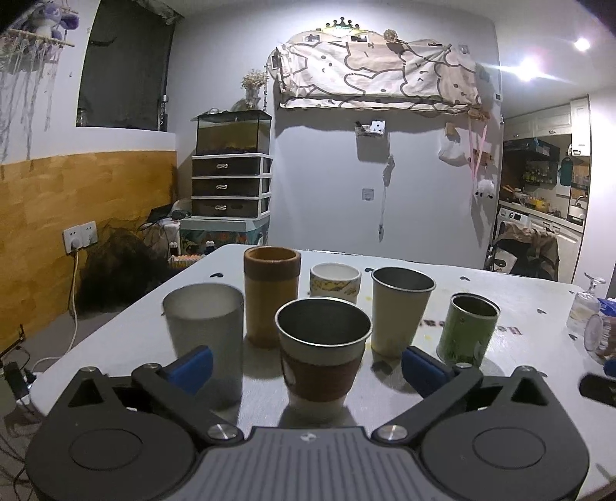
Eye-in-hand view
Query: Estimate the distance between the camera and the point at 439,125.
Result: 108.7cm
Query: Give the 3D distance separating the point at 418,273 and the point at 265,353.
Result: 23.0cm
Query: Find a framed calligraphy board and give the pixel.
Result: This image doesn't seem to have a framed calligraphy board in it.
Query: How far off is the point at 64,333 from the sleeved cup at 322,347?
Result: 87.3cm
